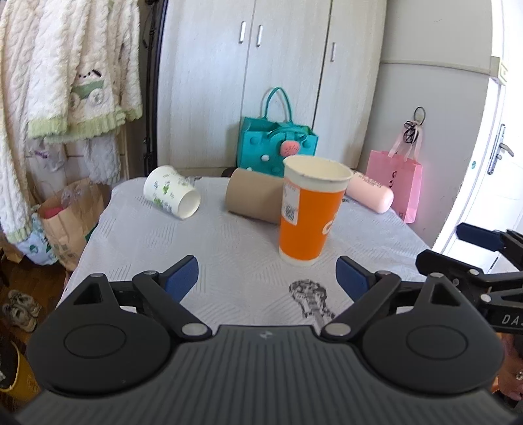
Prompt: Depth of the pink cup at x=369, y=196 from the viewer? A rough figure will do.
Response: It's roughly 50 centimeters from the lens.

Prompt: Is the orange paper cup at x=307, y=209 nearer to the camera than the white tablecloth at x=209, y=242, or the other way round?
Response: The nearer one is the orange paper cup.

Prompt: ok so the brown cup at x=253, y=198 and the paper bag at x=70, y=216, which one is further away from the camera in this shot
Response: It would be the paper bag.

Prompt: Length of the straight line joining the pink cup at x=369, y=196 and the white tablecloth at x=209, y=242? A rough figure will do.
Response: Just about 35 centimeters.

